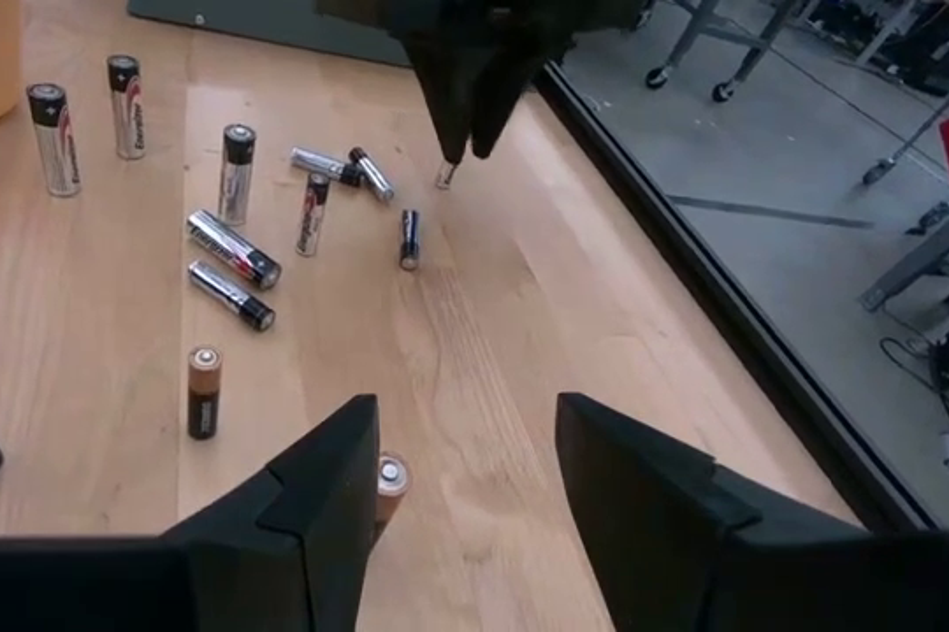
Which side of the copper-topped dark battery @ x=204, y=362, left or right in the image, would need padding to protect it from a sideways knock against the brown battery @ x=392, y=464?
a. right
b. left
a
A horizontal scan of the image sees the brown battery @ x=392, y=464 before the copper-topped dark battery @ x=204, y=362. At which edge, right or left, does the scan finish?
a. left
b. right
a
